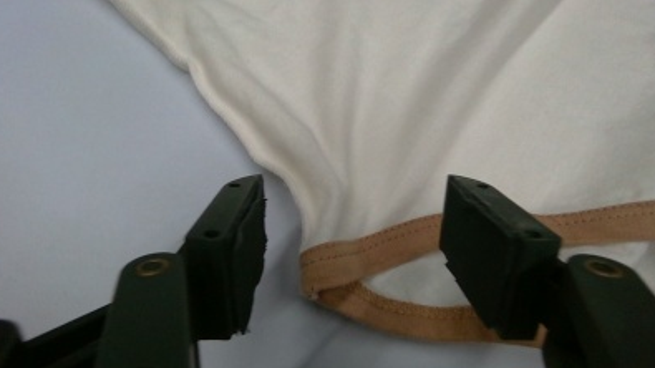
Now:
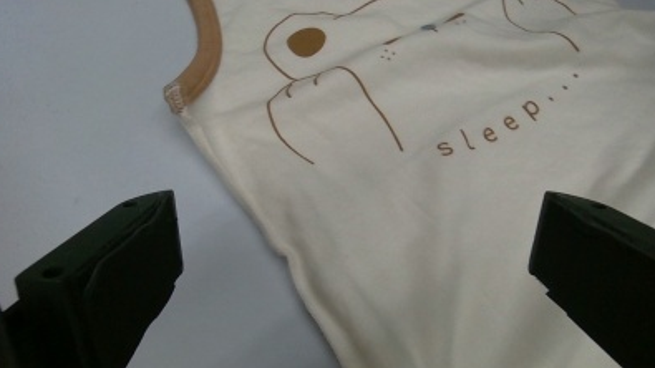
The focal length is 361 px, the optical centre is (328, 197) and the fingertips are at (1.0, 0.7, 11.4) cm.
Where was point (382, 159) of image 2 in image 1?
out of view
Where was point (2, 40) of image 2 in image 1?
out of view
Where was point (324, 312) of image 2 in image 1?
[228, 107]
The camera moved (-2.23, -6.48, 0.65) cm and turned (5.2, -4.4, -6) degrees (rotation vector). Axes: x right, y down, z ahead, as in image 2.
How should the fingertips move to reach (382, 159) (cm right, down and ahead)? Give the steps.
Match in image 1: out of view, so can't triangulate
Depth: about 16.9 cm
Right of the camera = (x - centre x) * depth / focal length = (382 - 328) * 16.9 / 361 = 2.5 cm
Down from the camera = (y - centre y) * depth / focal length = (159 - 197) * 16.9 / 361 = -1.8 cm
Offset = (right, down, depth) - fingertips = (2.5, -1.8, 16.9) - (1.0, 0.7, 11.4) = (1.5, -2.5, 5.5) cm
Between the fingers? no
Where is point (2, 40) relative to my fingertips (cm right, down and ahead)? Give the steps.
Match in image 1: out of view, so can't triangulate
Depth: about 20.4 cm
Right of the camera: about -18.6 cm
Down from the camera: about -9.0 cm
Offset = (right, down, depth) - fingertips = (-18.6, -9.0, 20.4) - (1.0, 0.7, 11.4) = (-19.6, -9.7, 9.0) cm
Between the fingers? no
